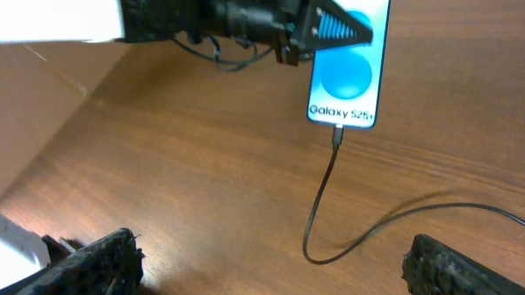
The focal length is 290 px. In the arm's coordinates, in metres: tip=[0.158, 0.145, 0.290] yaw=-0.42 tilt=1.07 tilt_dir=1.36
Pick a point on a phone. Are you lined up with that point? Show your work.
Phone: at (348, 66)
Where the gripper would land if lowered straight down: below the picture
Error right in the picture ≈ 0.035 m
Error up in the picture ≈ 0.220 m
Picture right, in the arm's axes = (cos(yaw), sin(yaw)) = (cos(-0.42), sin(-0.42)) = (0.913, -0.408)
Picture up, in the arm's axes = (-sin(yaw), cos(yaw)) = (0.408, 0.913)
Move = error right · picture right + error up · picture up = 0.035 · (0.913, -0.408) + 0.220 · (0.408, 0.913) = (0.122, 0.187) m
New position = tip + move = (0.158, 0.145) + (0.122, 0.187) = (0.280, 0.332) m
Length of the move = √(0.122² + 0.187²) = 0.223 m
Lined up (within 0.02 m)? 0.223 ≥ 0.02, so no
